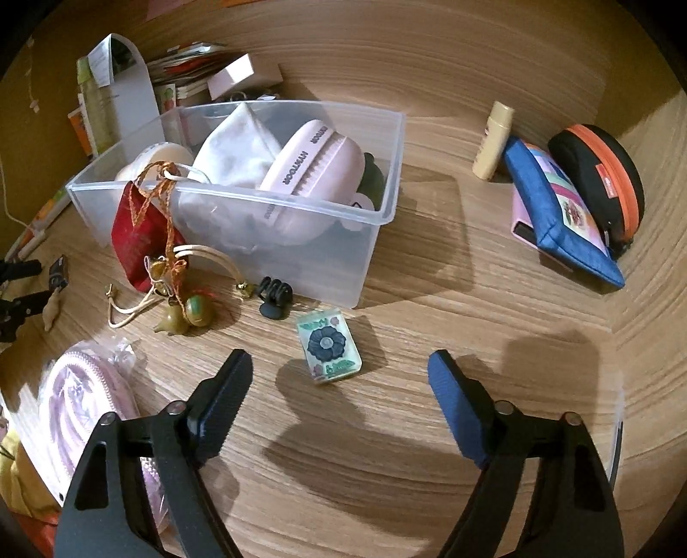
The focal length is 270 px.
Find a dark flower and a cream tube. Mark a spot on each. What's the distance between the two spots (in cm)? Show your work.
Dark flower: at (325, 345), depth ≈ 13.0 cm
Cream tube: at (499, 122), depth ≈ 20.8 cm
Gap across the image ≈ 27.4 cm
Depth gap = 20.8 - 13.0 = 7.8 cm
Distance = √(gap across the image² + depth gap²) = √(27.4² + 7.8²) = 28.5 cm
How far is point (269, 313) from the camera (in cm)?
14.8
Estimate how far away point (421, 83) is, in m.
0.241
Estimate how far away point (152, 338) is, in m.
0.135
